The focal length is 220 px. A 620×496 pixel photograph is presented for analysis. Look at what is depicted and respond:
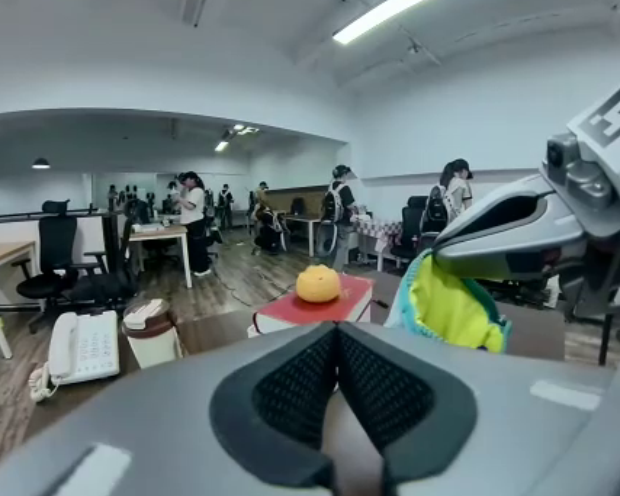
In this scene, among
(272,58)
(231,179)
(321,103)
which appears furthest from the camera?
(231,179)

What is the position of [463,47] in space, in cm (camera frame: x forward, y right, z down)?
(168.7, 194.3, -258.4)

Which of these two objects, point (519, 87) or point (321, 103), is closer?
point (519, 87)

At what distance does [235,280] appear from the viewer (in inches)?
119.73

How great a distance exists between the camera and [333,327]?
0.359 ft

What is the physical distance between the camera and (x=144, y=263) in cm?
327.6

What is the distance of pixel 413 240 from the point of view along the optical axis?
2880 mm

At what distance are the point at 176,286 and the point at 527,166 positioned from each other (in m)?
4.582

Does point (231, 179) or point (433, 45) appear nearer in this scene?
point (433, 45)

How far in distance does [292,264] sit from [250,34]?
3.620m

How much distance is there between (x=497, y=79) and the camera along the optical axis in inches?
63.32

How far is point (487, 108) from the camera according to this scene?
6.044ft

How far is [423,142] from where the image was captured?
8.697ft

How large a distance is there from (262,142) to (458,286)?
631.3 centimetres

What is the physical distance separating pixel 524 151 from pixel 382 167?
6.862 feet

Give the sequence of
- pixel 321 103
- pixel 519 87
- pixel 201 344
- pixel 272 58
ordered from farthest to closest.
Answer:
pixel 321 103
pixel 272 58
pixel 519 87
pixel 201 344

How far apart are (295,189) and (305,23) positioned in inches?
138.30

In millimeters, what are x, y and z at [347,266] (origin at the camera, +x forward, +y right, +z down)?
(3526, 606, 302)

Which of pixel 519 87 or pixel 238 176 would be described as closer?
pixel 519 87

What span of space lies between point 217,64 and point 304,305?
3.142 metres

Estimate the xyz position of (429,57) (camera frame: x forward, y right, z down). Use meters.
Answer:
(1.951, 1.512, -2.493)

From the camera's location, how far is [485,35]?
1358mm

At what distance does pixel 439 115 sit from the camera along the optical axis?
2.358 metres
